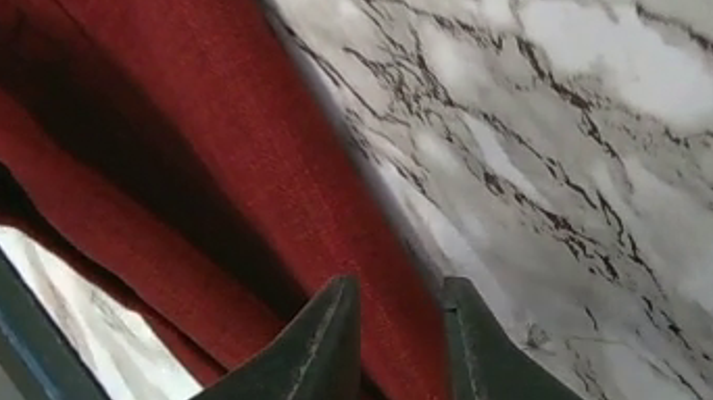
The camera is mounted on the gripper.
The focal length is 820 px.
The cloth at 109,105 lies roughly nine centimetres from the fingertips.
